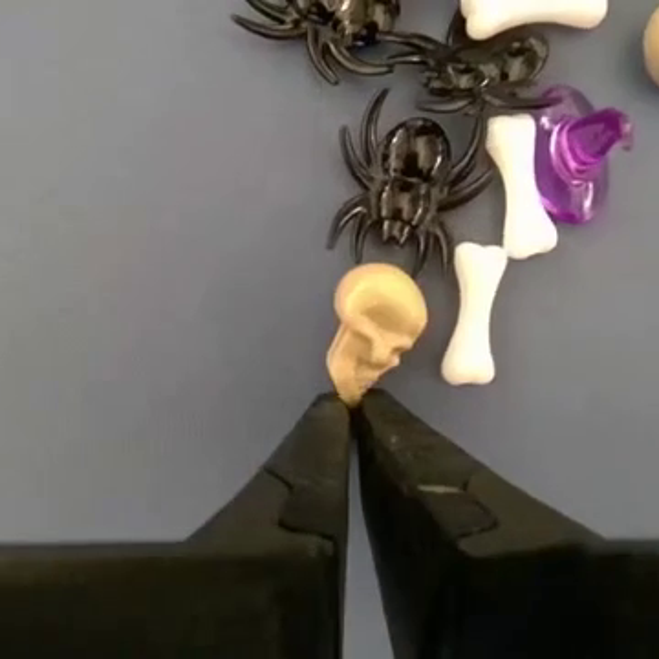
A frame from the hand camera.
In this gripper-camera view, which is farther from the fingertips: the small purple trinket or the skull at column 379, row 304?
The small purple trinket
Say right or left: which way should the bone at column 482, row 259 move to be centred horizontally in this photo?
Left
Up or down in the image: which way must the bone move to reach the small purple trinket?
Up
